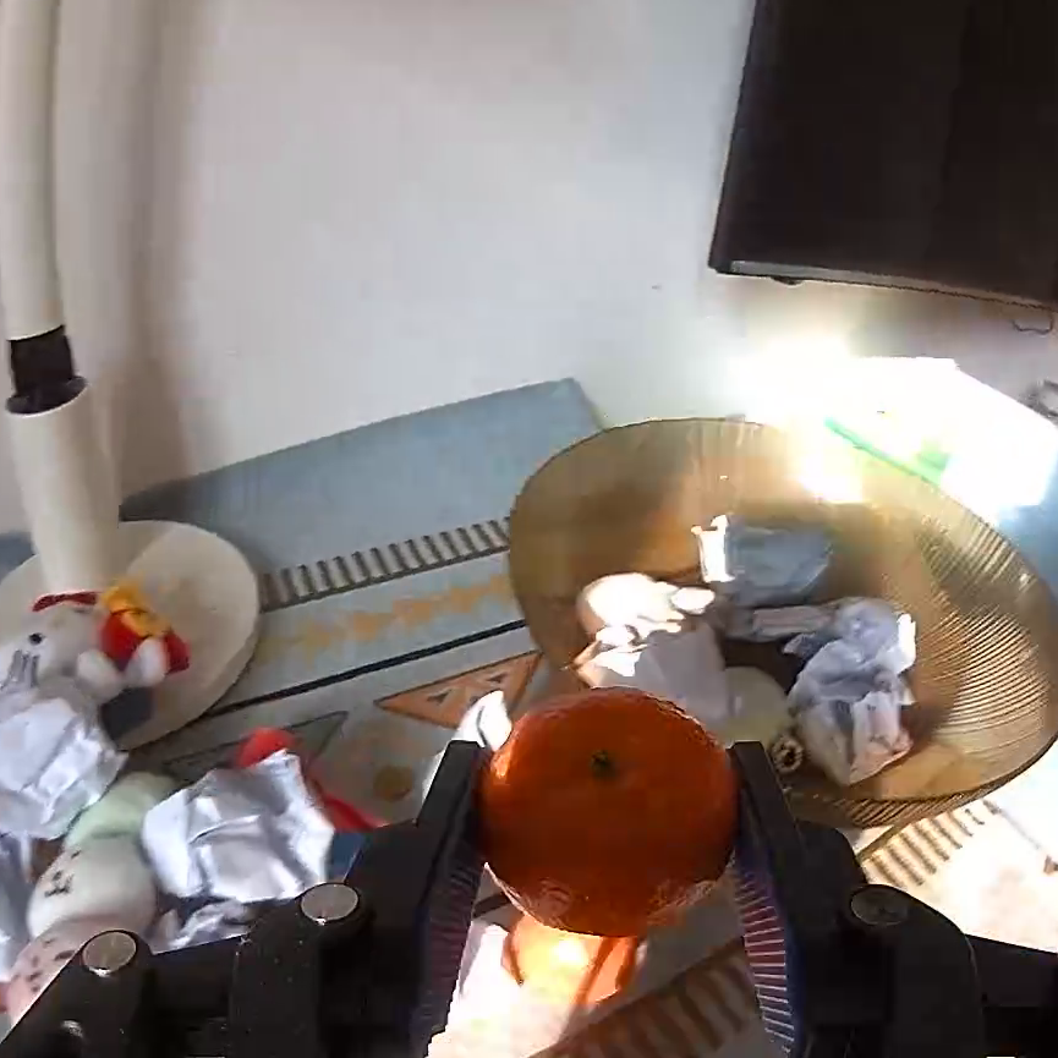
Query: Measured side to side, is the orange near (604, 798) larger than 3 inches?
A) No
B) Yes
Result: A
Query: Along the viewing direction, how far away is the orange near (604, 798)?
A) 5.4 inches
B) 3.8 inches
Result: B
